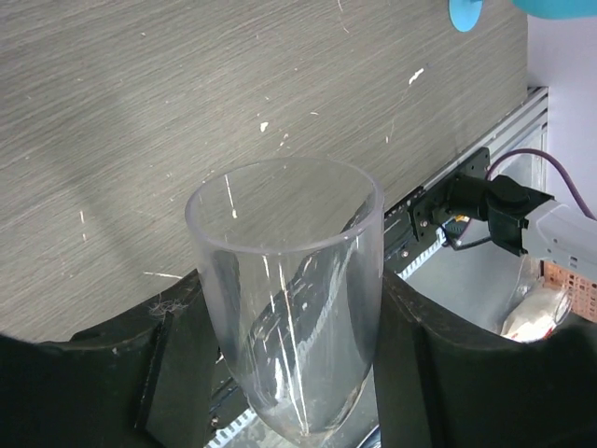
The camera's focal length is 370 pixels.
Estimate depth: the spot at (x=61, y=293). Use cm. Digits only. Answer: 30.6
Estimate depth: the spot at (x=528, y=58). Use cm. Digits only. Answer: 67.1
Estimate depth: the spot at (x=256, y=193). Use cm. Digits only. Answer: 14.4
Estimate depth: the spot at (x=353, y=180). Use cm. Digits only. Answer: 13.3
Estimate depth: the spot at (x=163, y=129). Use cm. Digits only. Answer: 31.6
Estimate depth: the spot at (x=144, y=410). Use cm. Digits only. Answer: 6.9
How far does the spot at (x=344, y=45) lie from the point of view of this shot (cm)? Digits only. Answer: 39.8
